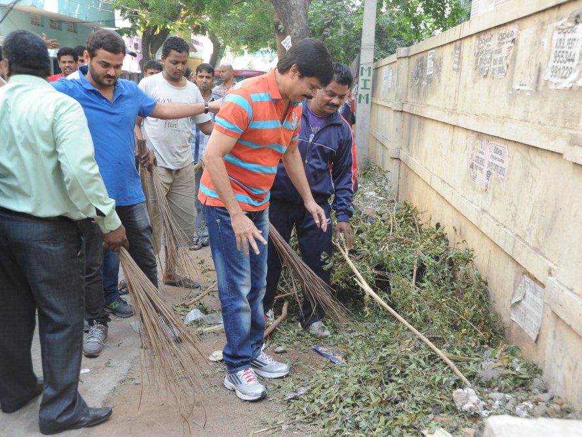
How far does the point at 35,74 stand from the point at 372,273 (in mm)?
2614

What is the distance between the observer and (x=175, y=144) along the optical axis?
16.1 feet

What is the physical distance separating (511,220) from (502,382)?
1003 mm

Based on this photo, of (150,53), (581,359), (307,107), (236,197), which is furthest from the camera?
(150,53)

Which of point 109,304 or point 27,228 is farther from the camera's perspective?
point 109,304

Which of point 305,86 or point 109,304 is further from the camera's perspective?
point 109,304

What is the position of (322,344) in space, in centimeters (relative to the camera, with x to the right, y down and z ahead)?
(22, 88, 379)

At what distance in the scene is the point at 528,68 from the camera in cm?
312

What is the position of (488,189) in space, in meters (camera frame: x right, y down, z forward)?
(1.33, -0.19, 3.67)

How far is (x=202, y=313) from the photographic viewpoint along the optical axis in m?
4.25

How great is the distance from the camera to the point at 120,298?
4.34 meters

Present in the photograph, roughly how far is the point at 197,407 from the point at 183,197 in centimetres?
247

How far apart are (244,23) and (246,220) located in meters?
20.3

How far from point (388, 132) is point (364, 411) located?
20.6 ft

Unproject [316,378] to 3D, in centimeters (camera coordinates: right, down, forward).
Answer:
(15, 95, 320)

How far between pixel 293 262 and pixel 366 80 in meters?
6.94

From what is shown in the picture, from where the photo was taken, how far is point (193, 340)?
2.98 m

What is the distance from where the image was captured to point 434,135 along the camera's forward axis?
213 inches

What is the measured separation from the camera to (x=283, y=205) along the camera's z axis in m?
3.72

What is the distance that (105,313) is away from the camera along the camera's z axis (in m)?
3.86

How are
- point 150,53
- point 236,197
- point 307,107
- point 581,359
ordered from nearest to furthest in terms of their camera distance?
point 581,359
point 236,197
point 307,107
point 150,53

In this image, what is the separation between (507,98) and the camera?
3.42 metres

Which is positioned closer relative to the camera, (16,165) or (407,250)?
(16,165)
